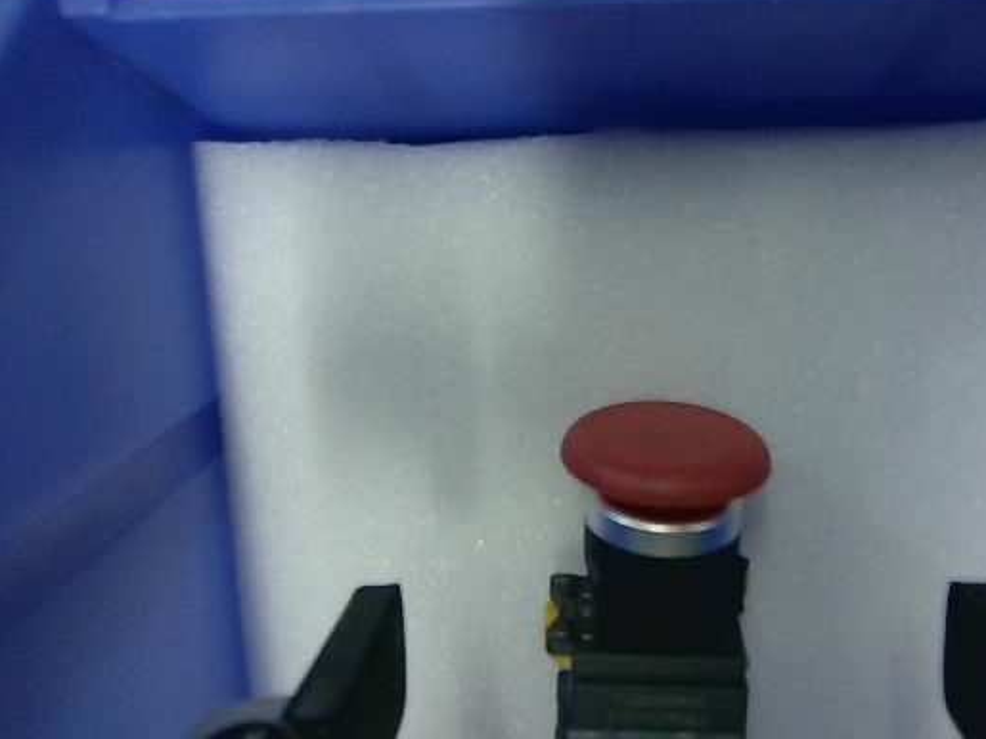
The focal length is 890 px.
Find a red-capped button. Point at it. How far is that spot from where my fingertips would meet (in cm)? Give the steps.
Where the fingertips would meet: pixel (682, 601), depth ≈ 16.0 cm
Red-capped button: pixel (653, 456), depth ≈ 15.7 cm
Forward = object depth − fingertip depth = 15.7 − 16.0 = -0.3 cm
Right of the fingertips ≈ -0.5 cm
Down from the fingertips ≈ -2.7 cm
Distance = √(forward² + right² + down²) = √((-0.3)² + (-0.5)² + (-2.7)²) = 2.8 cm
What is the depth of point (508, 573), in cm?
18.8
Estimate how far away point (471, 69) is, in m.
0.15
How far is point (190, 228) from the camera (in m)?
0.17
